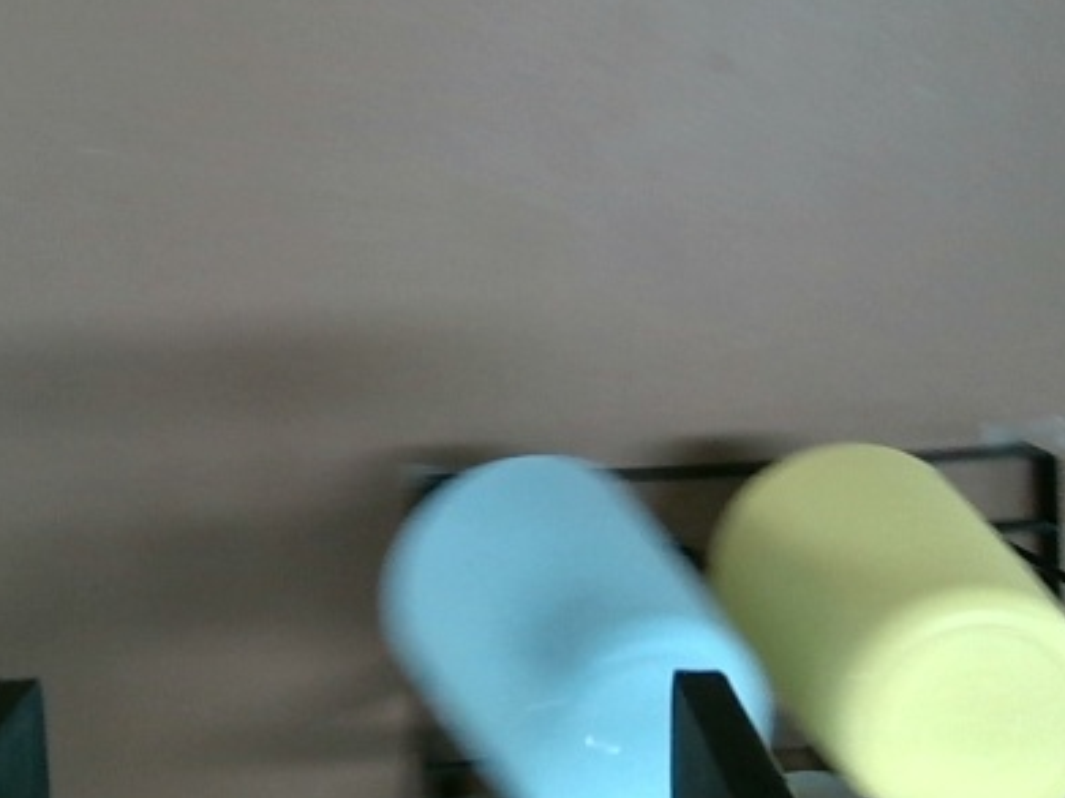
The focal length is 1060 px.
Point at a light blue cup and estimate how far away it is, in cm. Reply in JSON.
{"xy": [546, 611], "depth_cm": 23.9}
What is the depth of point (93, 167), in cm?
37.2
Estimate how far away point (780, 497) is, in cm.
28.9
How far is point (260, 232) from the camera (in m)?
0.374
